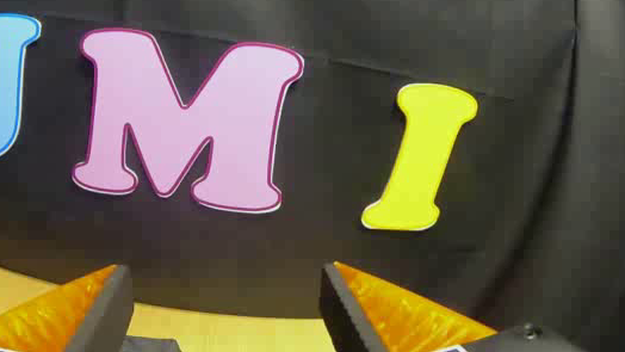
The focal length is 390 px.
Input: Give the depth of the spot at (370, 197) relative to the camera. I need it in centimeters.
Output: 69.3
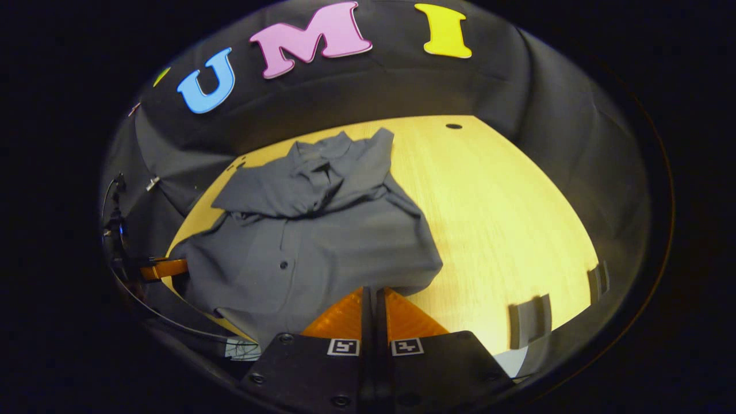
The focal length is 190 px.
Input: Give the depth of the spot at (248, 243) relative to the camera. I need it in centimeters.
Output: 29.6
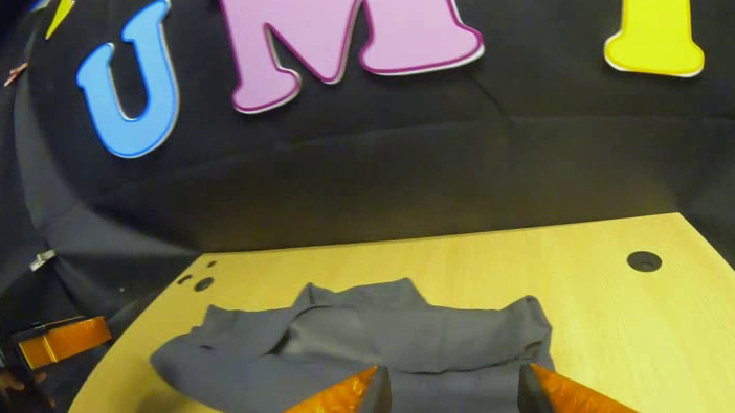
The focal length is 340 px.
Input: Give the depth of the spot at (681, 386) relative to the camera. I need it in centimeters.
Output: 16.7
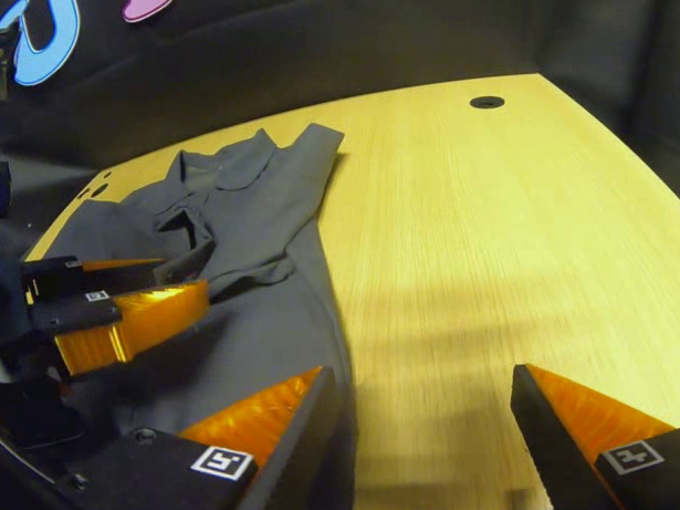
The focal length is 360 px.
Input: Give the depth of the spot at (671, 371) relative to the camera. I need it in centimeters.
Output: 13.8
